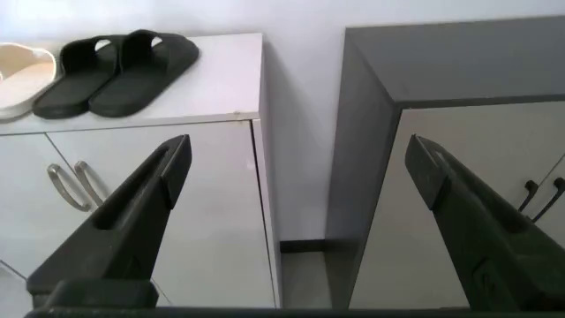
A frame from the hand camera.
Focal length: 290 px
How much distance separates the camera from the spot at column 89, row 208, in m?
0.406 meters
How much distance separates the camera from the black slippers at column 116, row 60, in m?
0.390 meters
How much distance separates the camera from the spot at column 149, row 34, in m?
0.403 meters
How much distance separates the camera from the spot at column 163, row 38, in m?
0.428 meters
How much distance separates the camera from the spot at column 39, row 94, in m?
0.351 meters
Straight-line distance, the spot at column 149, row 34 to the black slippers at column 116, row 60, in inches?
2.3 inches
